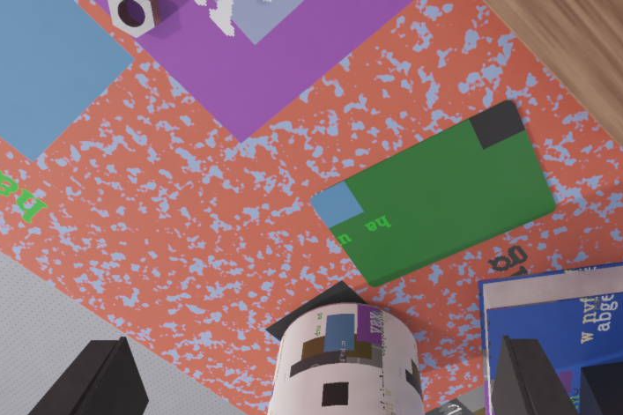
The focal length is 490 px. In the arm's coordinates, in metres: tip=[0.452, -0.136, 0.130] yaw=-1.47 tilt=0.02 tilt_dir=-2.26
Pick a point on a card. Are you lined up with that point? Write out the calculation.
Card: at (438, 196)
Going straight down, the gripper lands at: (340, 130)
Error right in the picture: about 0.037 m
Error up in the picture: about -0.028 m
Picture right, in the arm's axes = (cos(yaw), sin(yaw)) = (cos(-1.47), sin(-1.47)) = (0.101, -0.995)
Picture up, in the arm's axes = (-sin(yaw), cos(yaw)) = (0.995, 0.101)
Move = error right * picture right + error up * picture up = 0.037 * (0.101, -0.995) + (-0.028) * (0.995, 0.101) = (-0.024, -0.040) m
Target = tip + move = (0.452, -0.136) + (-0.024, -0.040) = (0.428, -0.176) m
Distance to move = sqrt((-0.024)^2 + (-0.040)^2) = 0.047 m
Lined up (within 0.02 m)? 0.047 >= 0.02, so no
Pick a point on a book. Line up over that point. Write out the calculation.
Book: at (615, 312)
Going straight down, the gripper lands at: (340, 130)
Error right in the picture: about 0.112 m
Error up in the picture: about -0.075 m
Picture right, in the arm's axes = (cos(yaw), sin(yaw)) = (cos(-1.47), sin(-1.47)) = (0.101, -0.995)
Picture up, in the arm's axes = (-sin(yaw), cos(yaw)) = (0.995, 0.101)
Move = error right * picture right + error up * picture up = 0.112 * (0.101, -0.995) + (-0.075) * (0.995, 0.101) = (-0.063, -0.119) m
Target = tip + move = (0.452, -0.136) + (-0.063, -0.119) = (0.389, -0.255) m
Distance to move = sqrt((-0.063)^2 + (-0.119)^2) = 0.135 m
Already lined up (within 0.02 m)? 0.135 >= 0.02, so no
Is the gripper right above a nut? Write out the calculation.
Nut: at (129, 22)
Going straight down, the gripper lands at: (340, 130)
Error right in the picture: about -0.065 m
Error up in the picture: about 0.040 m
Picture right, in the arm's axes = (cos(yaw), sin(yaw)) = (cos(-1.47), sin(-1.47)) = (0.101, -0.995)
Picture up, in the arm's axes = (-sin(yaw), cos(yaw)) = (0.995, 0.101)
Move = error right * picture right + error up * picture up = -0.065 * (0.101, -0.995) + 0.040 * (0.995, 0.101) = (0.033, 0.069) m
Target = tip + move = (0.452, -0.136) + (0.033, 0.069) = (0.485, -0.067) m
Distance to move = sqrt(0.033^2 + 0.069^2) = 0.076 m
Lined up (within 0.02 m)? 0.076 >= 0.02, so no
